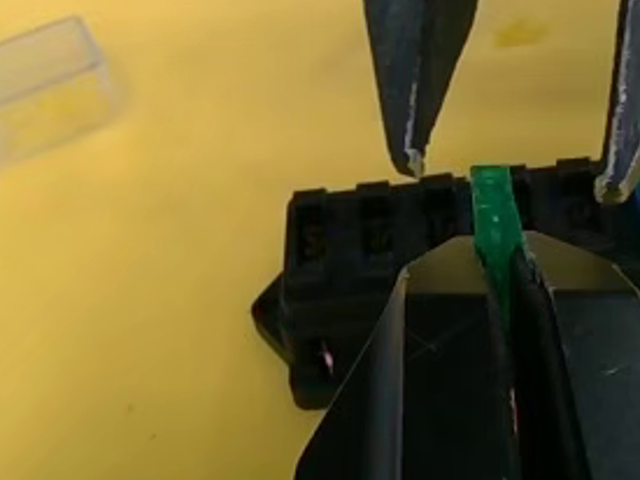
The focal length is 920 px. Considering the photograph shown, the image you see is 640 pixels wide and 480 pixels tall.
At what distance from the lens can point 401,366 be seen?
71 millimetres

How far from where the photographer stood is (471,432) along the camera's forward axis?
0.212 ft

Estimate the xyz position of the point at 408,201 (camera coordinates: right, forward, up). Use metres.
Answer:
(0.020, 0.208, 0.009)

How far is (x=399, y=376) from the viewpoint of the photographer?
0.229 feet

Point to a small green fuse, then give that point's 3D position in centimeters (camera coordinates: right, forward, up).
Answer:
[494, 238], at (1.8, 9.4, 0.0)

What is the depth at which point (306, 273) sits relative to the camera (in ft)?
0.659

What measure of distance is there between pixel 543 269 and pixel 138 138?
21.6 centimetres

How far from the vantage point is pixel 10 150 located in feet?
0.935

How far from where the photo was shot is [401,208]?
20.8 cm

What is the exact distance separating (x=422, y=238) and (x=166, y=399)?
2.82 inches

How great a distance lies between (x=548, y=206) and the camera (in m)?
0.201

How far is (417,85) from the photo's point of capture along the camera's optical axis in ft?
0.371

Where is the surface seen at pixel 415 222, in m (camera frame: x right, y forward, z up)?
(0.021, 0.204, 0.004)
